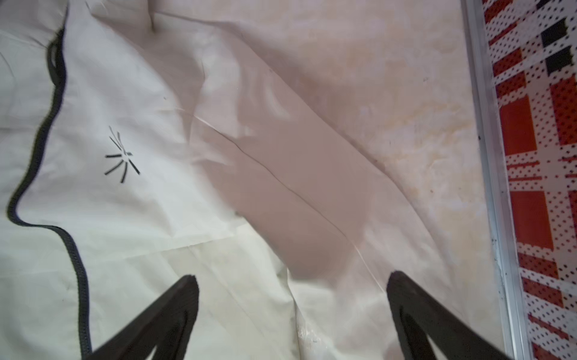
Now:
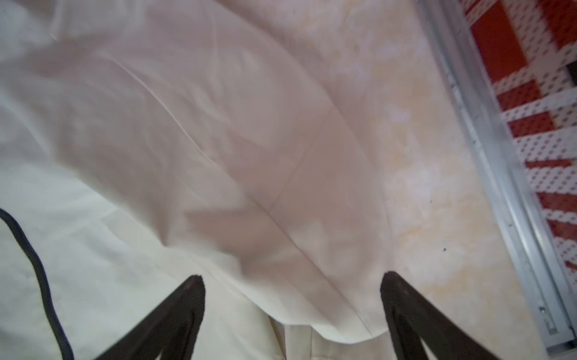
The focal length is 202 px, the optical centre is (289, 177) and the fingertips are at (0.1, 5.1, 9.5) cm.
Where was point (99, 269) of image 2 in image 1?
[146, 298]
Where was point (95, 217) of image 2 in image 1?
[154, 249]
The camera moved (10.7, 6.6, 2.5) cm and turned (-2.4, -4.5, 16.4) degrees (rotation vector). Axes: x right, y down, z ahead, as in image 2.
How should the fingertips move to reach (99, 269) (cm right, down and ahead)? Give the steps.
Match in image 1: (146, 298)
Lens distortion: small
With the camera's turn undone = (146, 298) rotated by (2.4, 4.5, -16.4) degrees = (207, 313)
Disparity in x = 207 − 99 = 108 px
Pixels from centre = 207 − 289 = -82 px
Depth = (focal length × move right − pixels from centre × move ahead) / disparity = (202 × 10.7 − (-82) × 2.5) / 108 = (2161.4 − (-205)) / 108 = 2366.4 / 108 = 21.9 cm
Right of the camera ≈ -20.6 cm
Down from the camera ≈ 9.3 cm
Offset = (right, down, depth) − fingertips = (-20.6, 9.3, 21.9) − (0.1, 5.1, 9.5) = (-20.7, 4.2, 12.4) cm
Would closing now pinch that exact spot? no
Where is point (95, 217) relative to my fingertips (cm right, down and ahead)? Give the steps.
Match in image 1: (154, 249)
Lens distortion: small
With the camera's turn undone = (154, 249) rotated by (2.4, 4.5, -16.4) degrees = (200, 268)
Disparity in x = 200 − 95 = 105 px
Pixels from centre = 200 − 289 = -89 px
Depth = (focal length × move right − pixels from centre × move ahead) / disparity = (202 × 10.7 − (-89) × 2.5) / 105 = (2161.4 − (-222.5)) / 105 = 2383.9 / 105 = 22.7 cm
Right of the camera ≈ -21.9 cm
Down from the camera ≈ 4.2 cm
Offset = (right, down, depth) − fingertips = (-21.9, 4.2, 22.7) − (0.1, 5.1, 9.5) = (-22.0, -0.9, 13.2) cm
Would closing now pinch that exact spot? no
